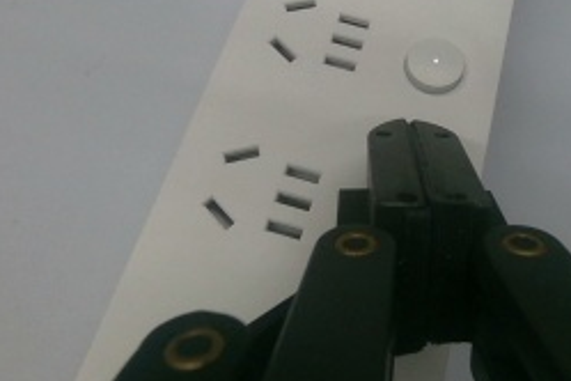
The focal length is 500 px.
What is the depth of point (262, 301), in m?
0.096
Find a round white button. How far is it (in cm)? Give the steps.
Position in the image: (436, 58)
Edges: (404, 66), (464, 66)
Apparent size = 464 - 404 = 60 px
True size ≈ 1.4 cm
Depth = focal length * true size / apparent size = 500 * 1.4 / 60 = 11.7 cm
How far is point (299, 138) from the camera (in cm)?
11.3
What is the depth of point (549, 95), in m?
0.155
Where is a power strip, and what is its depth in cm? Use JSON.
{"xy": [365, 47], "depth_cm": 12.3}
